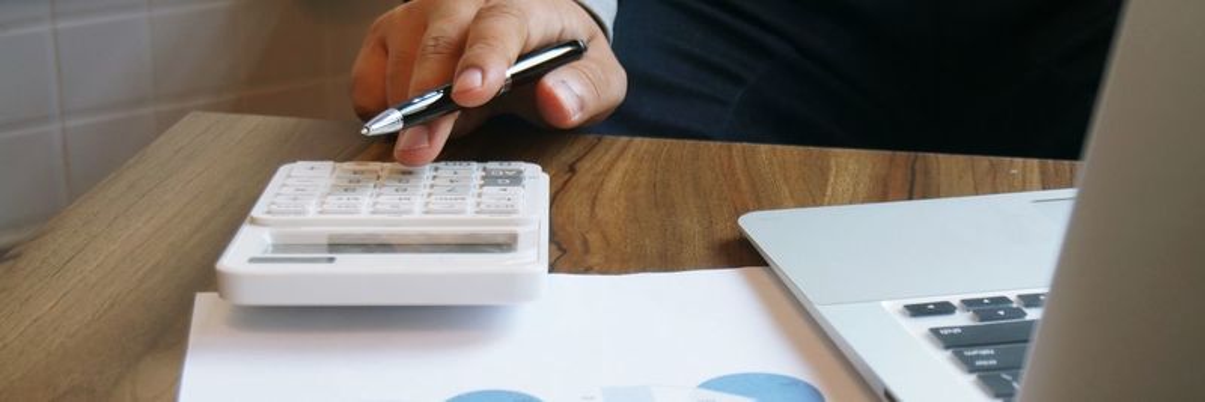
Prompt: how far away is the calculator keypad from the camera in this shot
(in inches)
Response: around 32.8 inches

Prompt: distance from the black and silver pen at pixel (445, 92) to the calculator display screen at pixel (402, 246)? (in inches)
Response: around 5.4 inches

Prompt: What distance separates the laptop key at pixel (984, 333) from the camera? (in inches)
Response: around 29.0 inches

